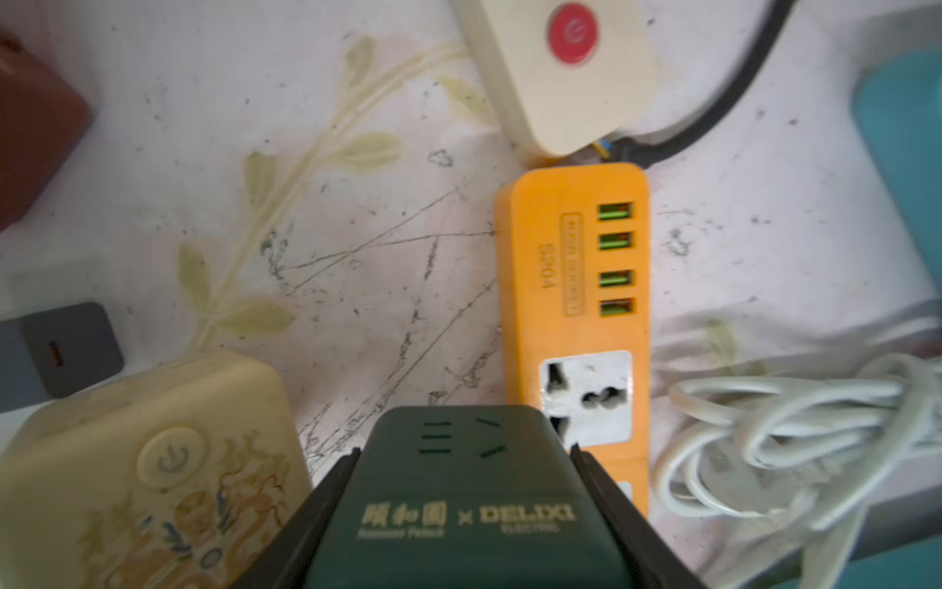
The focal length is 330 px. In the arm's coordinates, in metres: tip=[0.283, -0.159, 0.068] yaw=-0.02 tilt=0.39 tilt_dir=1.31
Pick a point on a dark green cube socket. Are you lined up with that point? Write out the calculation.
Dark green cube socket: at (458, 514)
Spot straight below the gripper: (453, 394)
Gap right in the picture ≈ -0.004 m
Gap up in the picture ≈ 0.014 m, ignoring height (the point only appears below the landing spot because of the viewpoint)
Picture right, in the arm's axes = (cos(yaw), sin(yaw)) = (cos(-0.02), sin(-0.02)) = (1.000, -0.020)
Picture up, in the arm's axes = (-sin(yaw), cos(yaw)) = (0.020, 1.000)
Move = gap right × picture right + gap up × picture up = -0.004 × (1.000, -0.020) + 0.014 × (0.020, 1.000) = (-0.004, 0.014) m
New position = tip + move = (0.283, -0.159) + (-0.004, 0.014) = (0.279, -0.145) m
Length of the move = √((-0.004)² + 0.014²) = 0.015 m
Lined up (within 0.02 m)? 0.015 < 0.02, so yes
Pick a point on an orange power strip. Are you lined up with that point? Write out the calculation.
Orange power strip: at (570, 286)
Spot straight below the gripper: (453, 394)
Gap right in the picture ≈ 0.039 m
Gap up in the picture ≈ 0.049 m
Picture right, in the arm's axes = (cos(yaw), sin(yaw)) = (cos(-0.02), sin(-0.02)) = (1.000, -0.020)
Picture up, in the arm's axes = (-sin(yaw), cos(yaw)) = (0.020, 1.000)
Move = gap right × picture right + gap up × picture up = 0.039 × (1.000, -0.020) + 0.049 × (0.020, 1.000) = (0.040, 0.048) m
New position = tip + move = (0.283, -0.159) + (0.040, 0.048) = (0.323, -0.111) m
Length of the move = √(0.040² + 0.048²) = 0.062 m
Lined up (within 0.02 m)? 0.062 ≥ 0.02, so no
